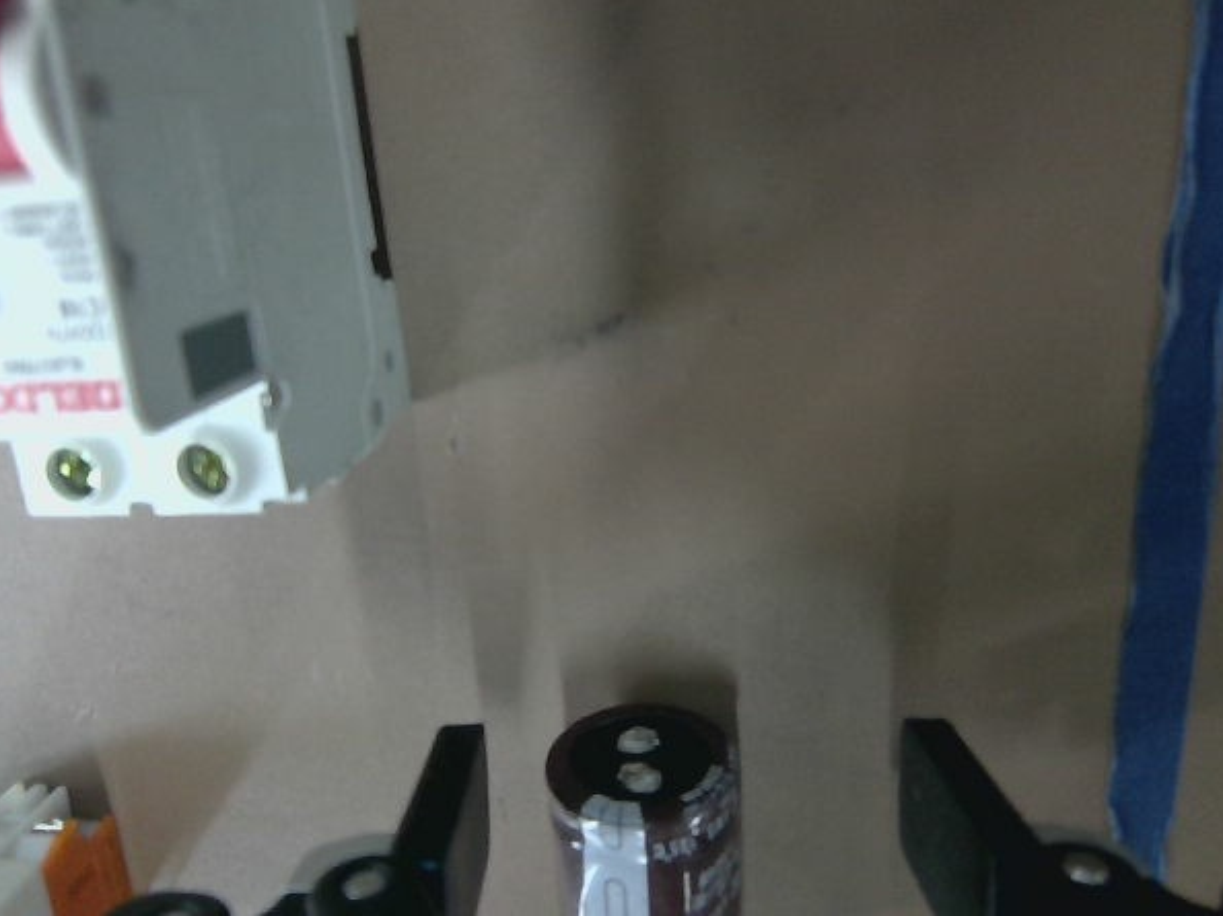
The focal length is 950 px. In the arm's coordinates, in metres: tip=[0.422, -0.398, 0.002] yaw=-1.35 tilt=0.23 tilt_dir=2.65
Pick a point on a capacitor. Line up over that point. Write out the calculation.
Capacitor: at (645, 820)
Where the gripper would land: (688, 767)
Error right in the image ≈ -0.005 m
Error up in the image ≈ 0.006 m (measured parallel to the ground, though from here the point appears below the landing spot)
Image right, in the arm's axes = (cos(yaw), sin(yaw)) = (cos(-1.35), sin(-1.35)) = (0.219, -0.976)
Image up, in the arm's axes = (-sin(yaw), cos(yaw)) = (0.976, 0.219)
Move = error right · image right + error up · image up = -0.005 · (0.219, -0.976) + 0.006 · (0.976, 0.219) = (0.005, 0.006) m
New position = tip + move = (0.422, -0.398) + (0.005, 0.006) = (0.427, -0.392) m
Distance to move = √(0.005² + 0.006²) = 0.008 m
Lined up before the move (within 0.02 m)? 0.008 < 0.02, so yes
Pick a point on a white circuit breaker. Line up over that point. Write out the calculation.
White circuit breaker: at (180, 217)
Where the gripper would land: (688, 767)
Error right in the image ≈ -0.049 m
Error up in the image ≈ 0.094 m
Image right, in the arm's axes = (cos(yaw), sin(yaw)) = (cos(-1.35), sin(-1.35)) = (0.219, -0.976)
Image up, in the arm's axes = (-sin(yaw), cos(yaw)) = (0.976, 0.219)
Move = error right · image right + error up · image up = -0.049 · (0.219, -0.976) + 0.094 · (0.976, 0.219) = (0.081, 0.068) m
New position = tip + move = (0.422, -0.398) + (0.081, 0.068) = (0.503, -0.330) m
Distance to move = √(0.081² + 0.068²) = 0.106 m
Lined up before the move (within 0.02 m)? 0.106 ≥ 0.02, so no
